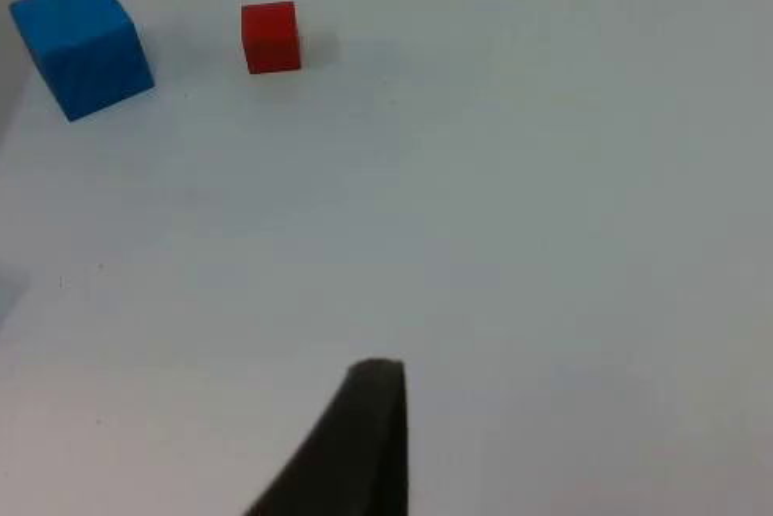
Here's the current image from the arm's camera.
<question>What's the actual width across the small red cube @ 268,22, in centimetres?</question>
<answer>3.0 centimetres</answer>
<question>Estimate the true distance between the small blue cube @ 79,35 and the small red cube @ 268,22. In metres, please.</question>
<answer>0.099 metres</answer>
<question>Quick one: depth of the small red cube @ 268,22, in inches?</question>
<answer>21.1 inches</answer>
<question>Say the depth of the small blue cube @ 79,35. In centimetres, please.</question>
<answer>49.4 centimetres</answer>
